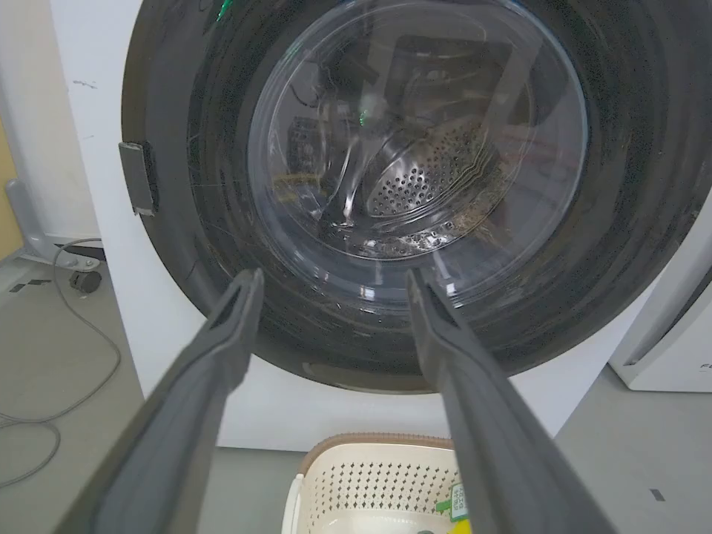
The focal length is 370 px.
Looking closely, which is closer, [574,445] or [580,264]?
[580,264]

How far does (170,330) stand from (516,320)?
397mm

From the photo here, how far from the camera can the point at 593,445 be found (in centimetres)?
68.2

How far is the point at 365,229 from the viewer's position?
1.383 feet

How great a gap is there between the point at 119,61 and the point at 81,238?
0.868 metres

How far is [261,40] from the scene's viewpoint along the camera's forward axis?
27.9cm

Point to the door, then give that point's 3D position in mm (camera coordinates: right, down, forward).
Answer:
(635,185), at (241, -70, 315)

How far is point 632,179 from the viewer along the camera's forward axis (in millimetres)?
314

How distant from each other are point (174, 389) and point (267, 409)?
0.484m

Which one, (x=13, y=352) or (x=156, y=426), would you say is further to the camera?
(x=13, y=352)

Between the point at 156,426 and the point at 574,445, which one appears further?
the point at 574,445

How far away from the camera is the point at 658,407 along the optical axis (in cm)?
77.1

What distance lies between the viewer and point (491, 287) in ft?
1.344

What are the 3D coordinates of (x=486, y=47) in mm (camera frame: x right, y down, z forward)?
(113, -190, 310)

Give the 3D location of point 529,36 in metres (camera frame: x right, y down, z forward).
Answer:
(0.144, -0.192, 0.297)

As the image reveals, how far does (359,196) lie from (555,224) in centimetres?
20.3

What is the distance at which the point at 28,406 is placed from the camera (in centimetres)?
60.7

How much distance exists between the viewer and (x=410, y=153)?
381mm
